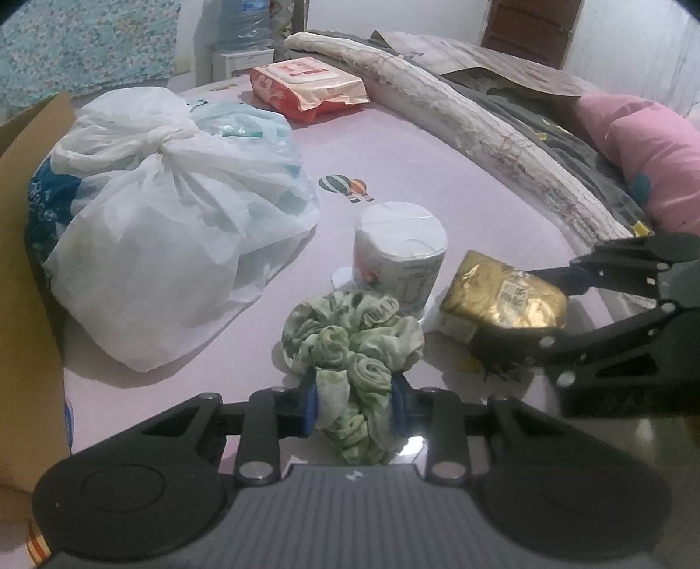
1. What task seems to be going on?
Picking up and moving small items
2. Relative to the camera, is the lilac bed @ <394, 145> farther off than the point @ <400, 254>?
yes
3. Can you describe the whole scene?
A black gripper holds a bunched-up green and white cloth item over a pale pinkish surface, and another black gripper on the right is by a gold-wrapped block. A white lidded container, a tied white plastic bag and a red and white packet also sit on the surface. A pink item, a rolled-up whitish length of material and a brown door are visible further back.
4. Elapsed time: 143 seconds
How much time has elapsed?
143 seconds
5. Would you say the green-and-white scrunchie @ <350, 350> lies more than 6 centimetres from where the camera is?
yes
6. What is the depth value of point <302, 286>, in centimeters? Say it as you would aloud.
twenty-one centimetres
